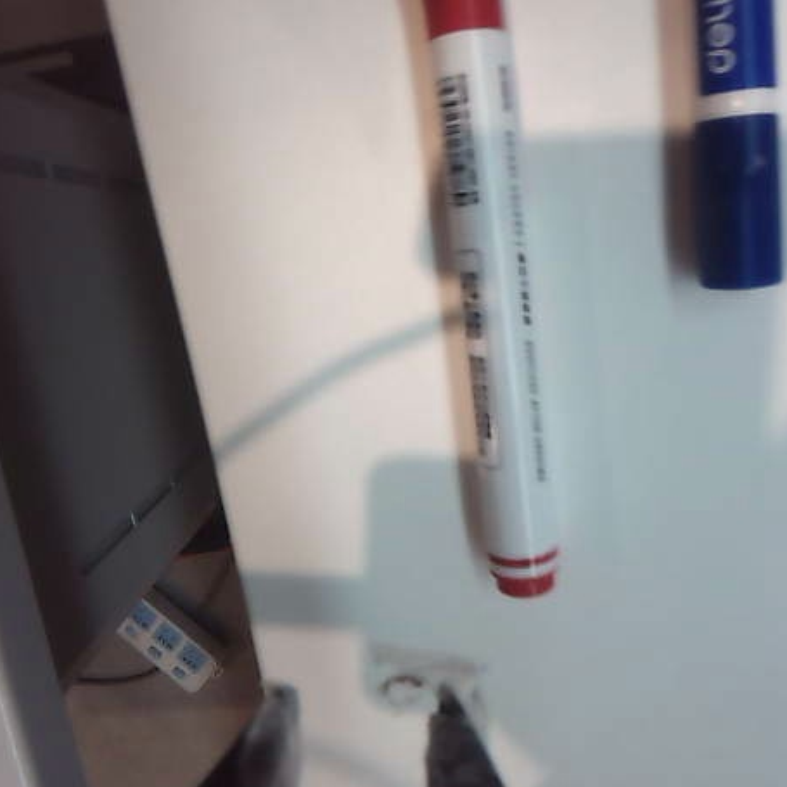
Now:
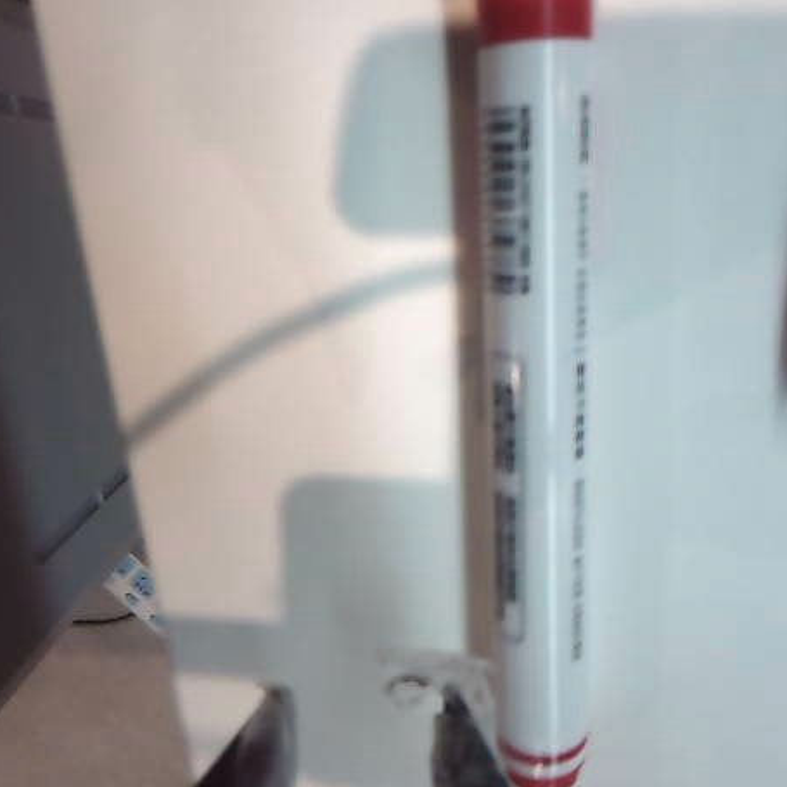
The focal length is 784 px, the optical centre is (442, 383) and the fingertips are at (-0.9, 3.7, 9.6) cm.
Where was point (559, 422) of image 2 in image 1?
[510, 296]
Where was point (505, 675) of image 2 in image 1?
[489, 495]
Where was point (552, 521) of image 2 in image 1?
[512, 371]
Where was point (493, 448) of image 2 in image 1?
[465, 323]
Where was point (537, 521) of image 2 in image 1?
[501, 372]
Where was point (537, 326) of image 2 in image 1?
[486, 225]
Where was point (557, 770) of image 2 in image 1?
[536, 571]
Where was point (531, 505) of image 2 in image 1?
[496, 360]
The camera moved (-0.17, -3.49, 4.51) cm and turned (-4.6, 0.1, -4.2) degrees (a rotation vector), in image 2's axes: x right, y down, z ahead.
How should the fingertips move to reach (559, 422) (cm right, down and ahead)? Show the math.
In image 1: (510, 296)
Lens distortion: small
With the camera's turn undone = (510, 296) rotated by (4.6, -0.1, 4.2) degrees = (518, 237)
Disparity in y = 237 − 422 = -185 px
Pixels from centre = 237 − 383 = -146 px
Depth = (focal length × move down − pixels from centre × move ahead) ÷ disparity = (784 × (-3.49) − (-146) × 4.51) ÷ (-185) = (-2736.16 − (-658.46)) ÷ (-185) = -2077.7 ÷ (-185) = 11.2 cm
Right of the camera = (x − centre x) × depth ÷ focal length = (559 − 442) × 11.2 ÷ 784 = 1.7 cm
Down from the camera = (y − centre y) × depth ÷ focal length = (422 − 383) × 11.2 ÷ 784 = 0.6 cm
From the fingertips = (right, down, depth) − fingertips = (1.7, 0.6, 11.2) − (-0.9, 3.7, 9.6) = (2.6, -3.1, 1.6) cm
Between the fingers? no
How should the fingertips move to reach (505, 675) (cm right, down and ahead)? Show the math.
In image 1: (489, 495)
Lens distortion: small
With the camera's turn undone = (489, 495) rotated by (4.6, -0.1, 4.2) degrees = (481, 434)
Disparity in y = 434 − 675 = -241 px
Pixels from centre = 434 − 383 = 51 px
Depth = (focal length × move down − pixels from centre × move ahead) ÷ disparity = (784 × (-3.49) − 51 × 4.51) ÷ (-241) = (-2736.16 − 230.01) ÷ (-241) = -2966.17 ÷ (-241) = 12.3 cm
Right of the camera = (x − centre x) × depth ÷ focal length = (505 − 442) × 12.3 ÷ 784 = 1.0 cm
Down from the camera = (y − centre y) × depth ÷ focal length = (675 − 383) × 12.3 ÷ 784 = 4.6 cm
From the fingertips = (right, down, depth) − fingertips = (1.0, 4.6, 12.3) − (-0.9, 3.7, 9.6) = (1.9, 0.9, 2.7) cm
Between the fingers? no
